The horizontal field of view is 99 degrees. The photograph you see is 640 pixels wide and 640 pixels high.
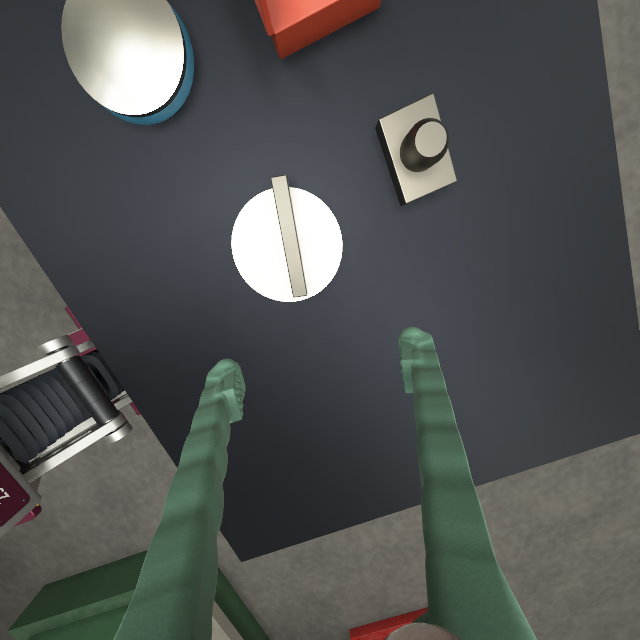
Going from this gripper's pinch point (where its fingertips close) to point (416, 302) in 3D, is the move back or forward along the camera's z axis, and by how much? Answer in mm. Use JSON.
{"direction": "forward", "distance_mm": 306}

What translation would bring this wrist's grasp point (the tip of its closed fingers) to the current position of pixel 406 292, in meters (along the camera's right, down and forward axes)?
(0.150, -0.073, 0.302)

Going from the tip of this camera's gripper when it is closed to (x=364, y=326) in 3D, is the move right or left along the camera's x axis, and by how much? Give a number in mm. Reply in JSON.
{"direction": "right", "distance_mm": 80}

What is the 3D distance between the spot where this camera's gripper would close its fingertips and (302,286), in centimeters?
27.8

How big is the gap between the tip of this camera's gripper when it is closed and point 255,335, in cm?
34.2

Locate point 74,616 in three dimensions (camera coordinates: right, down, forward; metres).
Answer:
(-1.350, 1.630, 1.504)

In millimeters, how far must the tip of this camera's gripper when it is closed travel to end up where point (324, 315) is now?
314

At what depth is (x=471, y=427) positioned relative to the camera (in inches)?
21.39

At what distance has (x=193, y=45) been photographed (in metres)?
0.383

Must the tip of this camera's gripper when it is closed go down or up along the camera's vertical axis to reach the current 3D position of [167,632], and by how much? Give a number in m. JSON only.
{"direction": "down", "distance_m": 0.028}

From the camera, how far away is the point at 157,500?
1.573 metres

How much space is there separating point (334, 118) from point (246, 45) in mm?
153

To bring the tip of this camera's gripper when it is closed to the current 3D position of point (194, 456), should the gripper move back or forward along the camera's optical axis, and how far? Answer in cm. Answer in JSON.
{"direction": "back", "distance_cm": 7.9}

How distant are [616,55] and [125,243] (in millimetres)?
1771

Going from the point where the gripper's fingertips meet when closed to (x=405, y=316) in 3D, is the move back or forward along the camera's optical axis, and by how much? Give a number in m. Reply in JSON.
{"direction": "forward", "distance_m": 0.313}

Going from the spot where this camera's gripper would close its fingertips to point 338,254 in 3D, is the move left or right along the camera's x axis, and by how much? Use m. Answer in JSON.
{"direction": "right", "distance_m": 0.030}

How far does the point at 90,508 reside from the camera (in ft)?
5.211

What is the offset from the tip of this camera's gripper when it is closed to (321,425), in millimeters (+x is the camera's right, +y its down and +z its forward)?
(3, 184, 371)

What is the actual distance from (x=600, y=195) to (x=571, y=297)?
0.537 ft

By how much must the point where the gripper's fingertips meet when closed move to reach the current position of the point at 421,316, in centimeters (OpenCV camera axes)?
(18.0, -3.2, 31.3)
